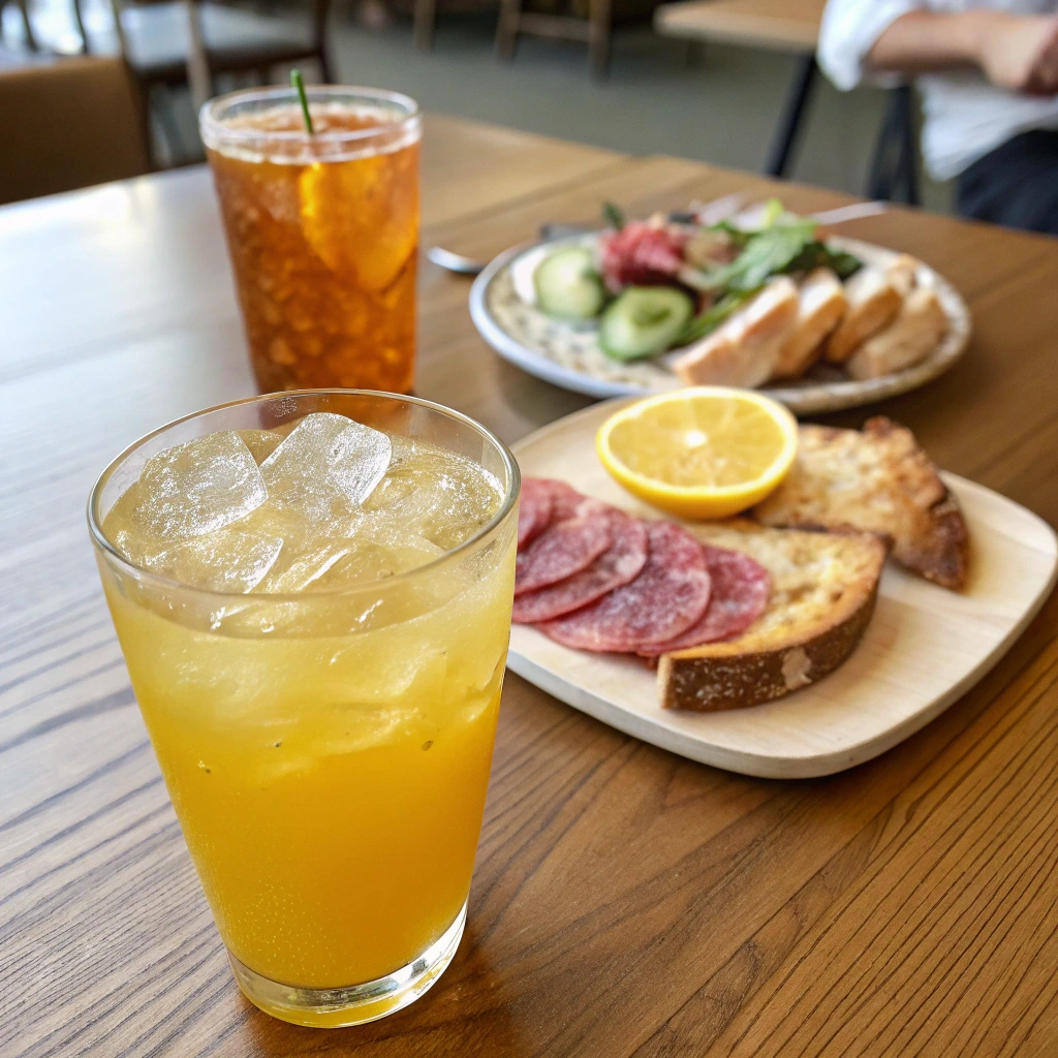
Operator: Tell me which of the toasted bread slice at 787,623 and the background plate of food at 723,312 sits nearer to the lens. Answer in JSON.
Robot: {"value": "toasted bread slice"}
Operator: Determine the physical width of the toasted bread slice at 787,623. Use centimetres. Answer in JSON.
Robot: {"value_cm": 6.1}
Operator: Is it the white ceramic plate at 626,380 or the halved lemon that's farther from the camera? Answer in JSON.
Robot: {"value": "white ceramic plate"}
